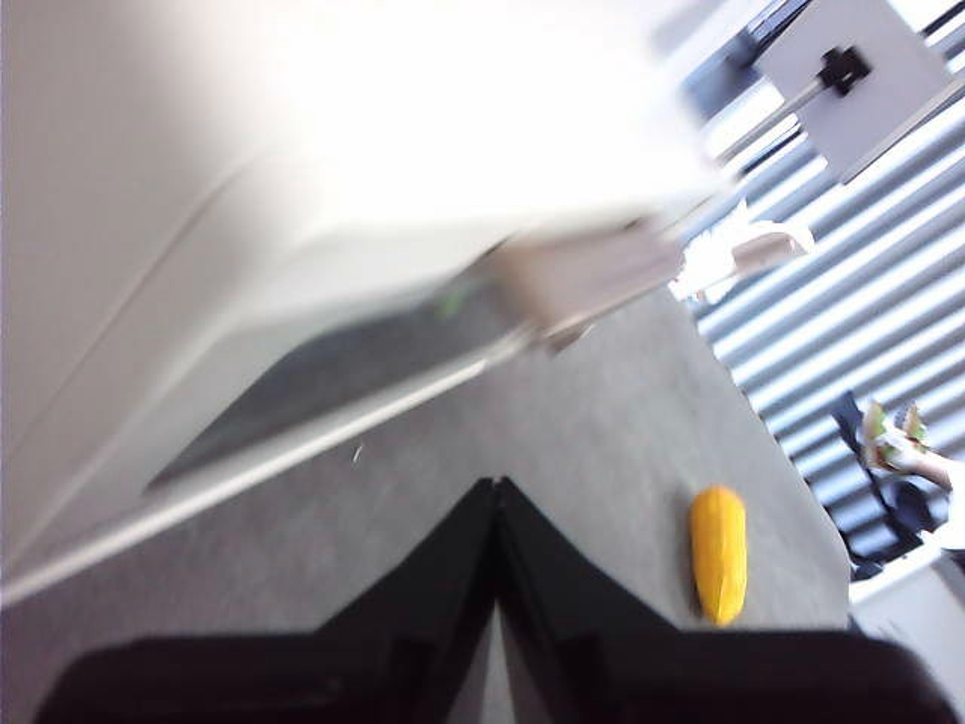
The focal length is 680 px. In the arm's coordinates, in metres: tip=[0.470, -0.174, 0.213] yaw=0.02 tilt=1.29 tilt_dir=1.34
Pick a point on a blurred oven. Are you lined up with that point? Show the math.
Blurred oven: at (377, 225)
Where the gripper would land, going straight down: below the picture
Error right in the picture ≈ -0.044 m
Error up in the picture ≈ 0.028 m
Picture right, in the arm's axes = (cos(yaw), sin(yaw)) = (cos(0.02), sin(0.02)) = (1.000, 0.020)
Picture up, in the arm's axes = (-sin(yaw), cos(yaw)) = (-0.020, 1.000)
Move = error right × picture right + error up × picture up = -0.044 × (1.000, 0.020) + 0.028 × (-0.020, 1.000) = (-0.045, 0.027) m
Goal = tip + move = (0.470, -0.174) + (-0.045, 0.027) = (0.425, -0.147) m
Length of the move = √((-0.045)² + 0.027²) = 0.052 m
Lined up (within 0.02 m)? 0.052 ≥ 0.02, so no
